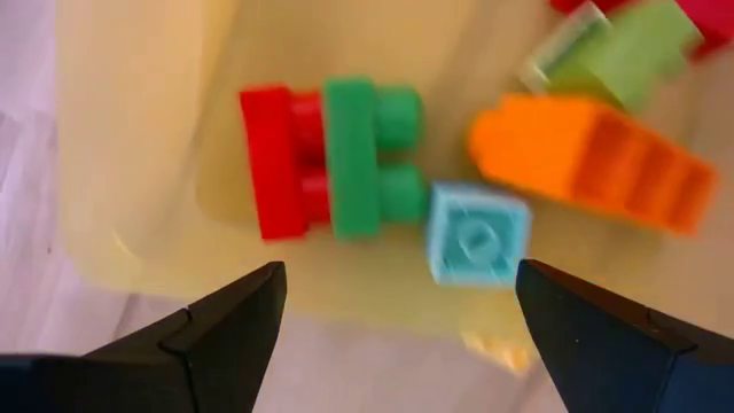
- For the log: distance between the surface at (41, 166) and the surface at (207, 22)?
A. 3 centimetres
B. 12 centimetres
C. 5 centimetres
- B
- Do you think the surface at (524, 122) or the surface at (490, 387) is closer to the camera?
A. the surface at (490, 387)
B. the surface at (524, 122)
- B
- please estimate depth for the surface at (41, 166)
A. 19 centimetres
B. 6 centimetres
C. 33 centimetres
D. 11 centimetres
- A
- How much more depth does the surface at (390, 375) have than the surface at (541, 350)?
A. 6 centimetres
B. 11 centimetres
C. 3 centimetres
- B
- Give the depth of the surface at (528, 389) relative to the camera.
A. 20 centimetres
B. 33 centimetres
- A
